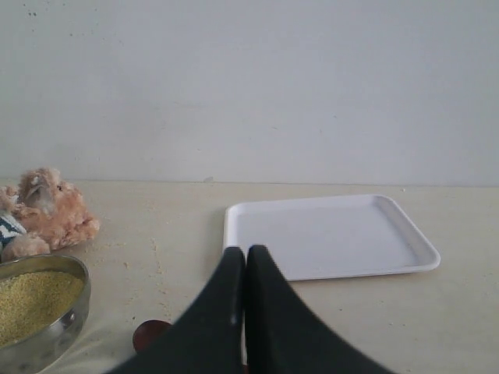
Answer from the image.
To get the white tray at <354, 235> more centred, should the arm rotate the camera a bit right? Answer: yes
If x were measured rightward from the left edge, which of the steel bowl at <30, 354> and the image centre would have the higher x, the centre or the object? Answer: the centre
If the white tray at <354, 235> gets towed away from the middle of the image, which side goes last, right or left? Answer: left
